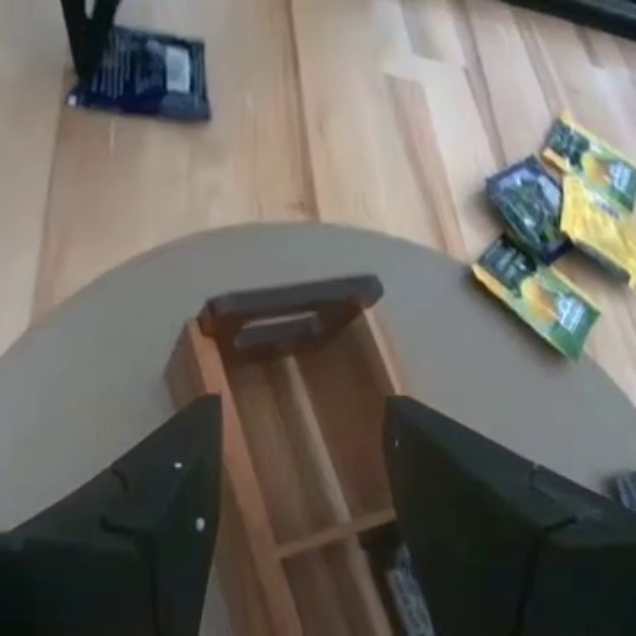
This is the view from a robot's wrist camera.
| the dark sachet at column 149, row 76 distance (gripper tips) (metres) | 0.264 |
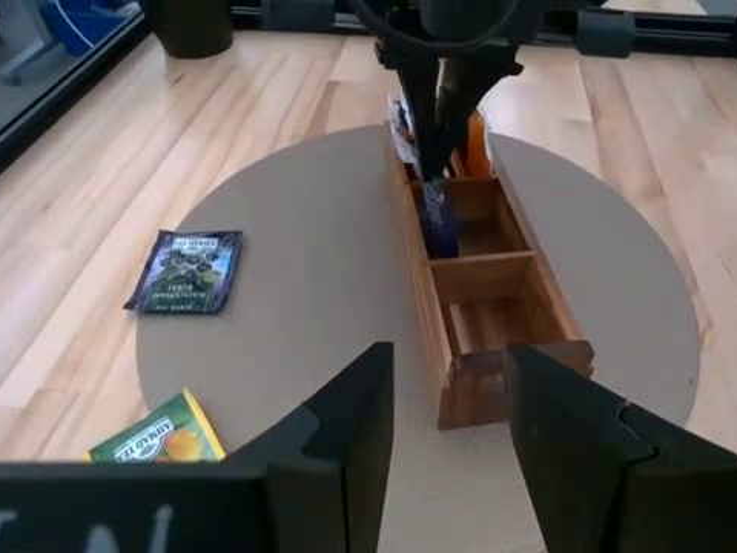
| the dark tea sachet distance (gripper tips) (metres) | 0.284 |
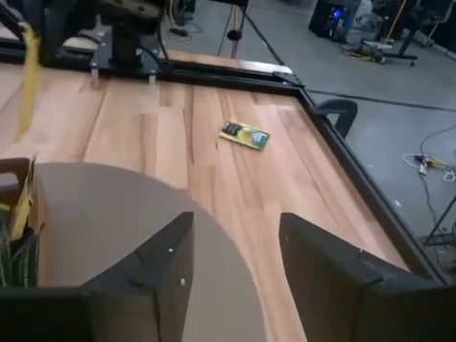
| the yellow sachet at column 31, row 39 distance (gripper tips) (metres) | 0.208 |
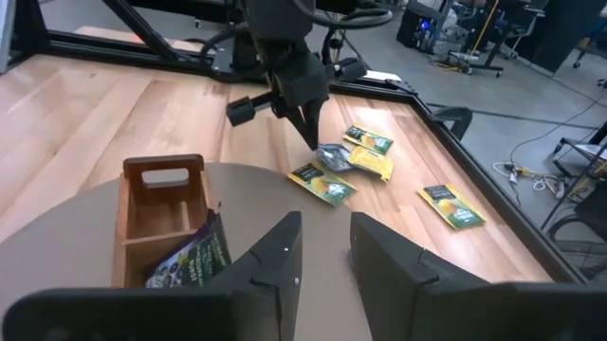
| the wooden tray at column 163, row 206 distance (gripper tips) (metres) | 0.250 |
